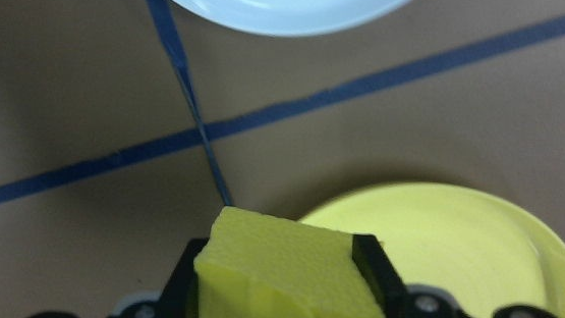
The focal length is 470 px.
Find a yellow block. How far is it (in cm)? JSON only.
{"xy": [284, 279], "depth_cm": 12.9}
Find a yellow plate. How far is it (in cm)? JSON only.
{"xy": [445, 240], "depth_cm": 26.7}
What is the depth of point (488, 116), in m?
0.249
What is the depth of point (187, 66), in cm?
25.0
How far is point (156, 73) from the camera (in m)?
0.251
